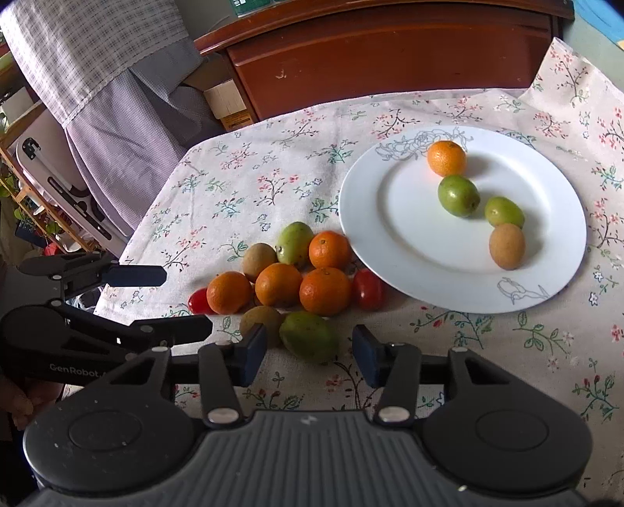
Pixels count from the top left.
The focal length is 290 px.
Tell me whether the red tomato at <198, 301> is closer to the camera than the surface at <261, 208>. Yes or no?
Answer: yes
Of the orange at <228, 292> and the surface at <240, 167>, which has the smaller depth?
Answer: the orange at <228, 292>
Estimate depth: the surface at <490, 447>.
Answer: approx. 4.1 centimeters
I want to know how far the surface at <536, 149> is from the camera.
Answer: approx. 20.1 centimeters
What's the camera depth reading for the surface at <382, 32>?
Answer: approx. 24.7 centimeters
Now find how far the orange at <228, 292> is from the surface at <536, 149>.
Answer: approx. 30.4 centimeters
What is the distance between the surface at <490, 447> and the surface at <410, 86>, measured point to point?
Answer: approx. 37.9 centimeters
